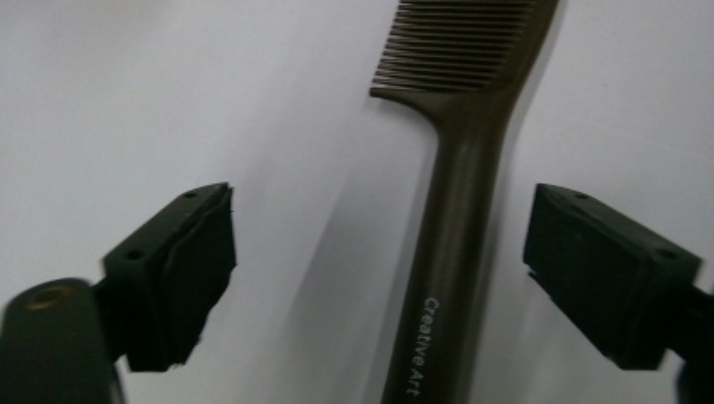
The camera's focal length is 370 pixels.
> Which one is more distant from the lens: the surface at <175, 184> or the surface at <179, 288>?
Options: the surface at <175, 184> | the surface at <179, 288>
the surface at <175, 184>
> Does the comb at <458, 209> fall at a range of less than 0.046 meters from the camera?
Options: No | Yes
No
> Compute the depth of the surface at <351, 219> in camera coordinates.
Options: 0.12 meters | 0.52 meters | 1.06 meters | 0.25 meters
0.12 meters
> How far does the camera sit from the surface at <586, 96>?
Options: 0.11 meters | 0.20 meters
0.11 meters
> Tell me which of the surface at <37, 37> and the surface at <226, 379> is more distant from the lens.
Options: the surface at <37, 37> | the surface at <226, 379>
the surface at <37, 37>
